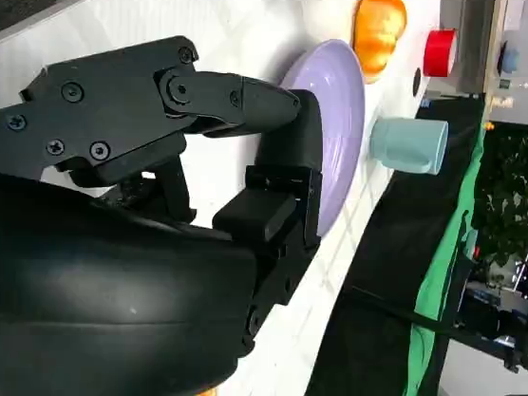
[request] The mug at (408,145) — how wide is it in reality?
A: 0.10 m
B: 0.05 m
[reply] A: 0.10 m
[request] Which is farther away in this picture, the mug at (408,145) or the plate at (336,129)?
A: the mug
B: the plate
[reply] A: the mug
